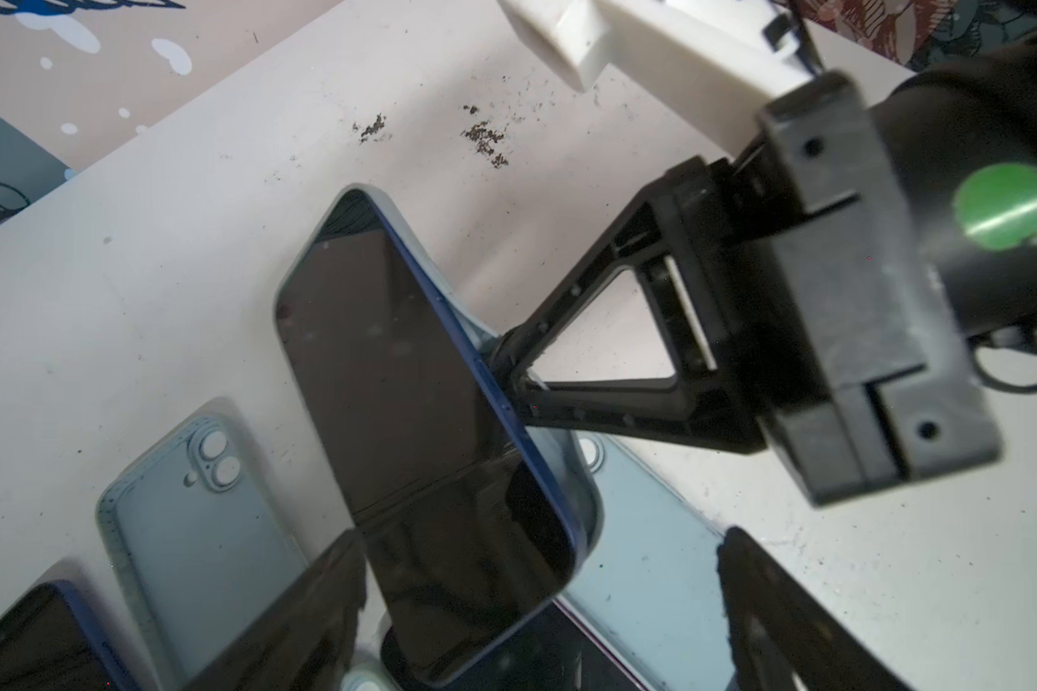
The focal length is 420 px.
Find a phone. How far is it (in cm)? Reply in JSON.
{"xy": [476, 521], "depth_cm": 12.7}
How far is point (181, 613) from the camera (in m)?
0.21
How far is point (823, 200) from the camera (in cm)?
6.8
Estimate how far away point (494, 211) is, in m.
0.30
